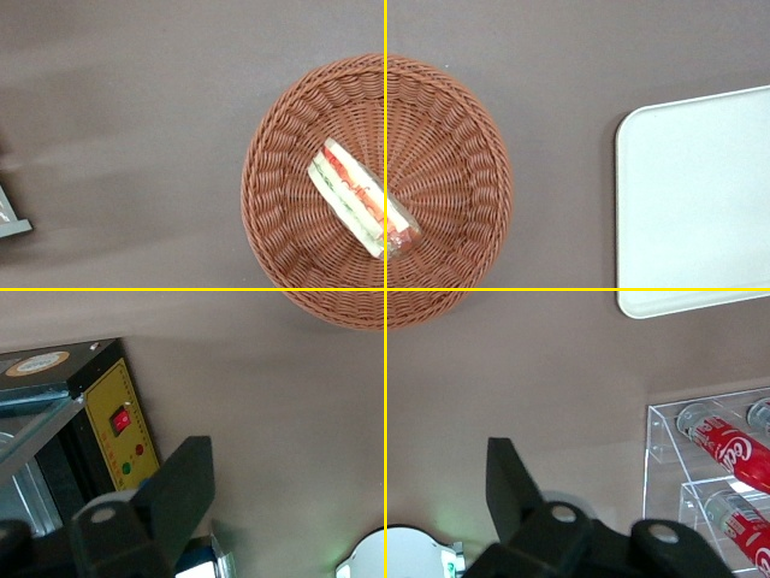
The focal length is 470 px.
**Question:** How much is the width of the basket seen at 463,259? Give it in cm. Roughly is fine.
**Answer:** 29

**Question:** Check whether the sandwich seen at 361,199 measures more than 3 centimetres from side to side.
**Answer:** yes

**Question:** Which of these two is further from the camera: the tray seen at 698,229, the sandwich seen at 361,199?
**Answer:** tray

